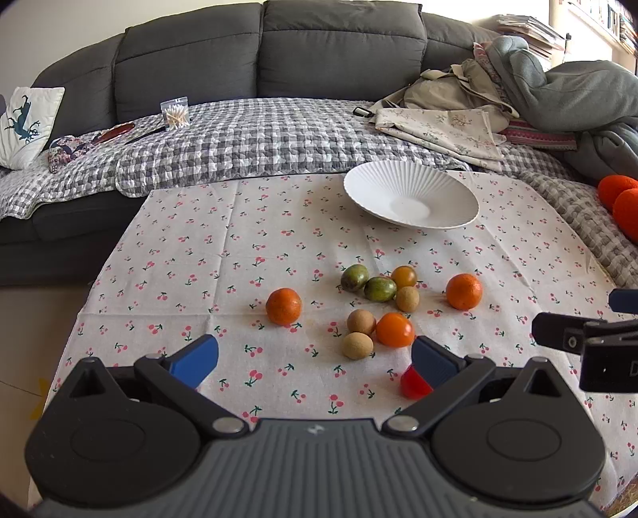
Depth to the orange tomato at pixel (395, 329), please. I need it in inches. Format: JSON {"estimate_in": 10.5}
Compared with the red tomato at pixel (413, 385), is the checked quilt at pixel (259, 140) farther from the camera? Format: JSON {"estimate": true}
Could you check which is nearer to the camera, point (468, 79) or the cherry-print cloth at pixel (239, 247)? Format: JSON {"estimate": "cherry-print cloth at pixel (239, 247)"}
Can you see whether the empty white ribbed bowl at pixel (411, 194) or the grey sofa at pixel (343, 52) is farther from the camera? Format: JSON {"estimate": "grey sofa"}
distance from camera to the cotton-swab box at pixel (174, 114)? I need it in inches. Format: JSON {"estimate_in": 23.9}
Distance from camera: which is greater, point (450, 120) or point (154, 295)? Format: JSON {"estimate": "point (450, 120)"}
